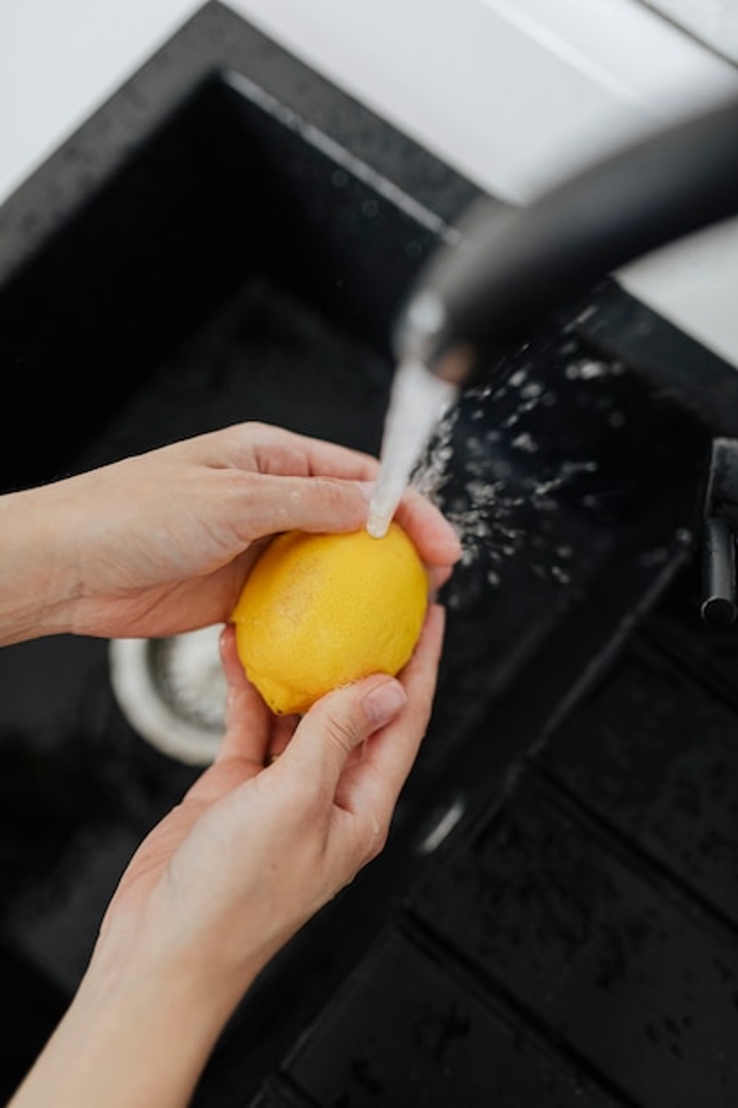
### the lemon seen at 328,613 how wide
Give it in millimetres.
59mm

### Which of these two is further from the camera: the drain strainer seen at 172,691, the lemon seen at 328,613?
The drain strainer

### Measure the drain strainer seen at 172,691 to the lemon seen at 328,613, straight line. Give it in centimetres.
17.0cm

